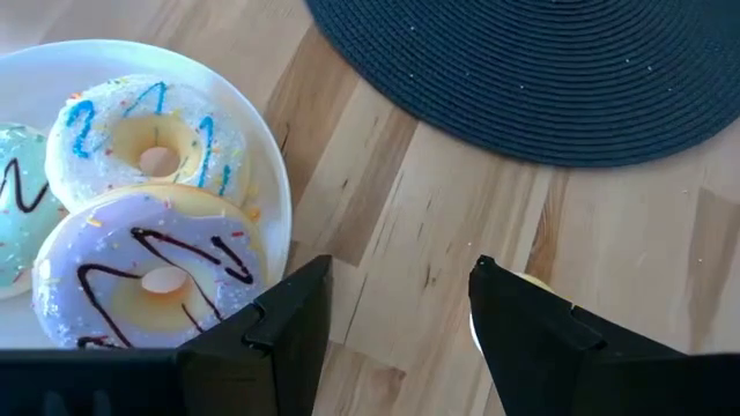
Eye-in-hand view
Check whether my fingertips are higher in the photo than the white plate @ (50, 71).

No.

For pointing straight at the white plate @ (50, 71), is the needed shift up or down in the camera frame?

Up.

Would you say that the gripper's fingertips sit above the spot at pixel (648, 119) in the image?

No.

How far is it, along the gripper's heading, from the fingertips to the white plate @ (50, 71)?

11.6 centimeters.

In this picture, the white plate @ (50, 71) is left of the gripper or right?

Left.

